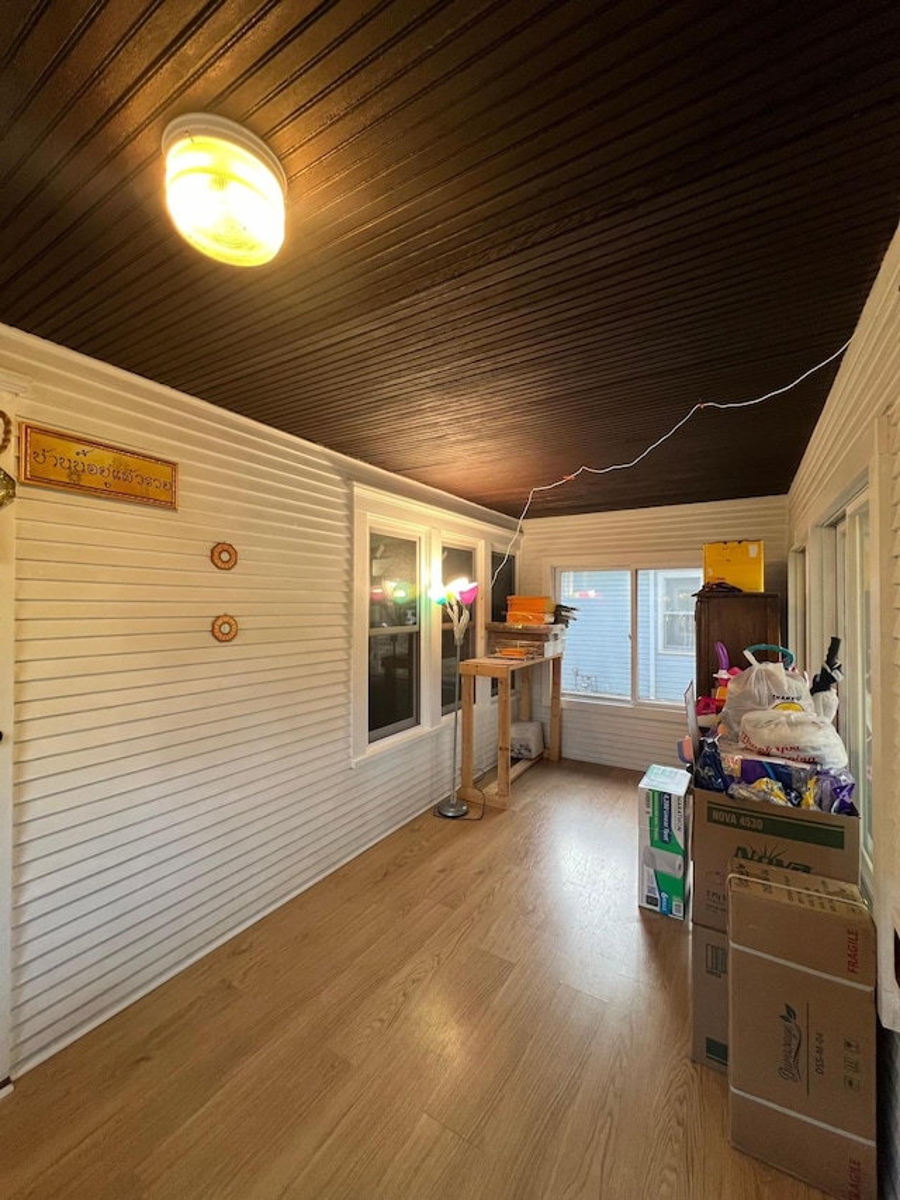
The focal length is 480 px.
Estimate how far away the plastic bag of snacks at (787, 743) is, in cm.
171.5
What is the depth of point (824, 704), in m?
1.853
